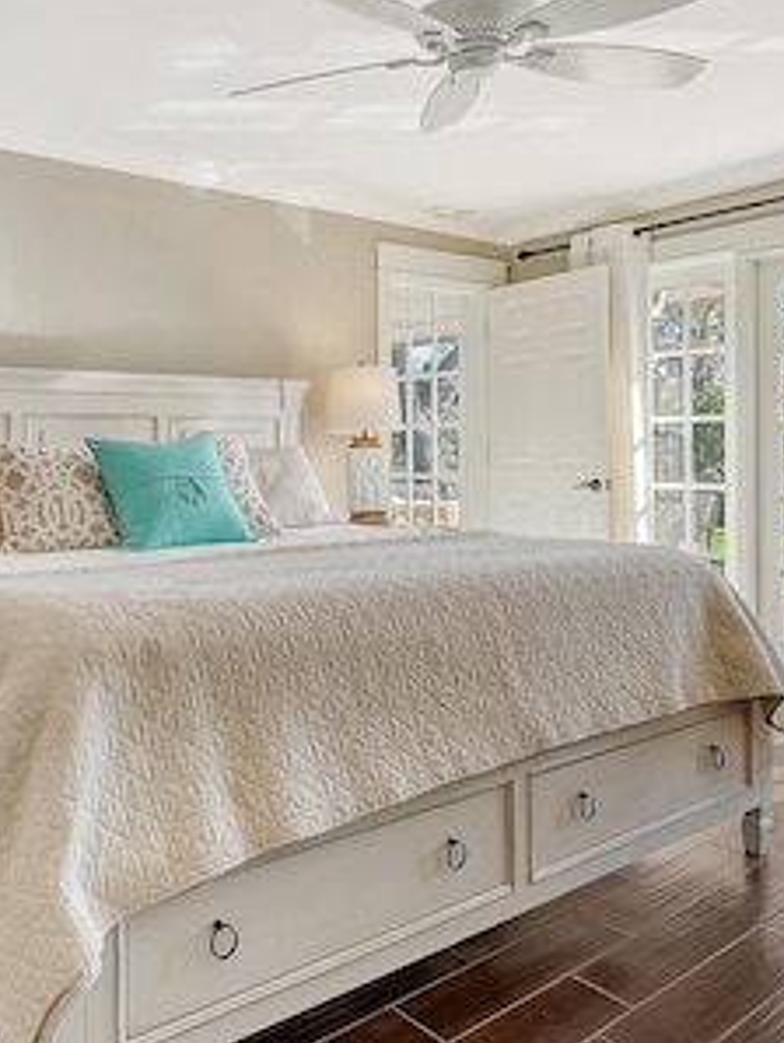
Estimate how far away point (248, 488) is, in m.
3.31
